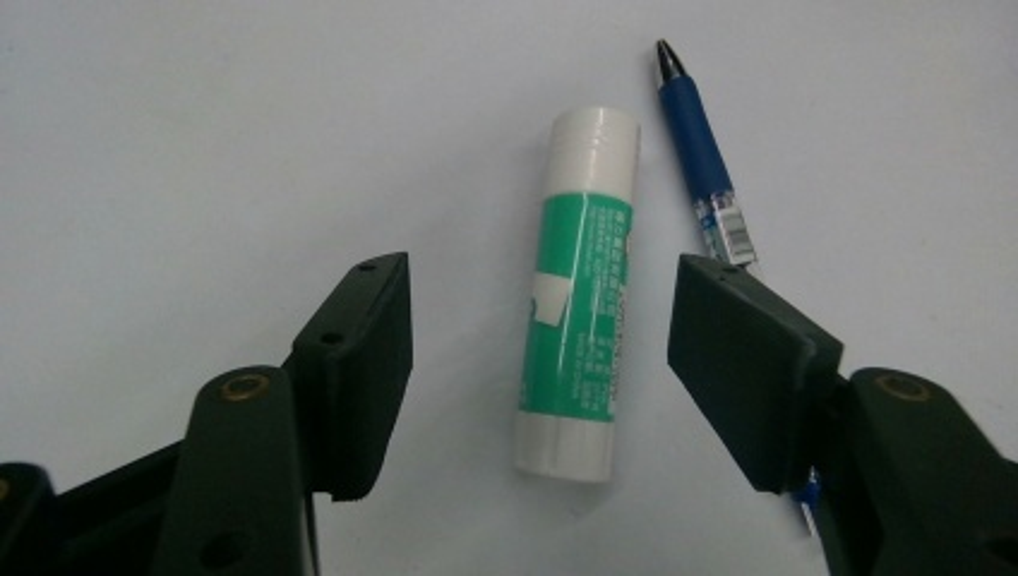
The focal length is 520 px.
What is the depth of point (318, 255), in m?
0.161
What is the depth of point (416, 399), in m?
0.151
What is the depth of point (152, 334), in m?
0.157
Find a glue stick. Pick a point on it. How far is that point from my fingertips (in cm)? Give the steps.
Where the fingertips would meet: at (555, 297), depth: about 11.2 cm
Glue stick: at (579, 310), depth: about 13.1 cm
Forward = object depth - fingertip depth = 13.1 - 11.2 = 1.9 cm
Right of the fingertips: about 0.8 cm
Down from the fingertips: about 0.4 cm
Total distance = sqrt(forward^2 + right^2 + down^2) = sqrt(1.9^2 + 0.8^2 + 0.4^2) = 2.1 cm
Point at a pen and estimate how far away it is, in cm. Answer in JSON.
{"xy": [709, 190], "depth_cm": 15.2}
